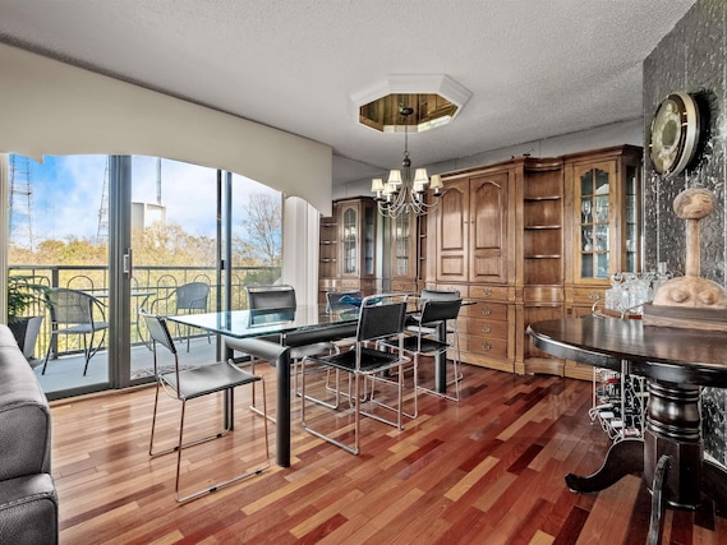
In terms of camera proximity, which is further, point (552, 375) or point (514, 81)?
point (552, 375)

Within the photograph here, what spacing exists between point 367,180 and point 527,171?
111 inches

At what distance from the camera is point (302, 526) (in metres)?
1.59

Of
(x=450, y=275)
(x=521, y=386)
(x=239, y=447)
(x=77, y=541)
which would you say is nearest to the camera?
(x=77, y=541)

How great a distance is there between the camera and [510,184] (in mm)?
3993

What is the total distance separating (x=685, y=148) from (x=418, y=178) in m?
1.64

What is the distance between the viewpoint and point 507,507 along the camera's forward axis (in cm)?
173

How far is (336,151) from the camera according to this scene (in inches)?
183

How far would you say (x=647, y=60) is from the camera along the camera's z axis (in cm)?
266

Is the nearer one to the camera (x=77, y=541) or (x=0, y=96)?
(x=77, y=541)

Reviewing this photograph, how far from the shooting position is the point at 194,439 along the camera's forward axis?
2.36m

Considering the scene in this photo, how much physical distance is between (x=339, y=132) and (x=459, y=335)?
2574 millimetres

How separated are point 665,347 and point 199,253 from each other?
364 cm

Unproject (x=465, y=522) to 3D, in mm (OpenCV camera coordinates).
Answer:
(428, 1049, 1625)

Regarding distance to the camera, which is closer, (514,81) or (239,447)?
(239,447)

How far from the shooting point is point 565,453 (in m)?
2.21

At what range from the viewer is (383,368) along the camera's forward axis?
94.8 inches

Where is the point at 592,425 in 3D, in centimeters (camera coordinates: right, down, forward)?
(154, 103, 262)

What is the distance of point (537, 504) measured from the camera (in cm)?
174

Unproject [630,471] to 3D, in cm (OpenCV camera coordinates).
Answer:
(123, 92, 180)

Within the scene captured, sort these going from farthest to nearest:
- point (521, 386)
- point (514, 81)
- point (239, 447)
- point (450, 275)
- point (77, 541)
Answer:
point (450, 275), point (521, 386), point (514, 81), point (239, 447), point (77, 541)

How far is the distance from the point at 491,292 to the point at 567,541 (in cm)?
278

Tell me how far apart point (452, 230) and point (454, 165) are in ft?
3.68
